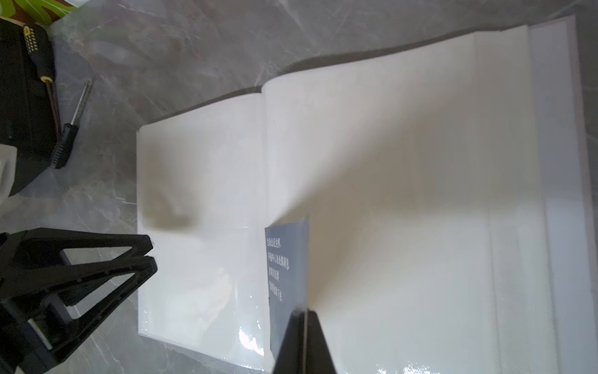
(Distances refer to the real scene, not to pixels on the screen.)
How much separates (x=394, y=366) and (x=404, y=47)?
225mm

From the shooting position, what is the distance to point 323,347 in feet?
0.235

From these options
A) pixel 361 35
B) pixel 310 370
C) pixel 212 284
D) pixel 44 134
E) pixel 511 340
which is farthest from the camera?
pixel 44 134

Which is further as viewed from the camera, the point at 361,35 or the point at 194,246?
the point at 194,246

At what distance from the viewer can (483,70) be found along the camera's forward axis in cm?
15.7

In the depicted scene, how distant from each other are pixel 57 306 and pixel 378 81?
0.275 m

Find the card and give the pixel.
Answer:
(287, 265)

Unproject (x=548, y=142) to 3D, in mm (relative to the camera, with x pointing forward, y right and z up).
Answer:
(141, 154, 26)

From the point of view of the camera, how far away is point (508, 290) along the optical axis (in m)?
0.145

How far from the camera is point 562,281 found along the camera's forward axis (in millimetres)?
135

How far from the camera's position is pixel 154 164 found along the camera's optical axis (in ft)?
0.905

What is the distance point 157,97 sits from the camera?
0.295 metres

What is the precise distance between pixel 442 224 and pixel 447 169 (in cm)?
3.6

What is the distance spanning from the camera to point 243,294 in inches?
8.77

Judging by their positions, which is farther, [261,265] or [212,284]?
[212,284]

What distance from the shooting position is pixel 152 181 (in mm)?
278

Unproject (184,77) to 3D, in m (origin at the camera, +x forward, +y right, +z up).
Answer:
(0.276, -0.135, 0.120)

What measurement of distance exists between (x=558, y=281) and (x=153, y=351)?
38.5cm
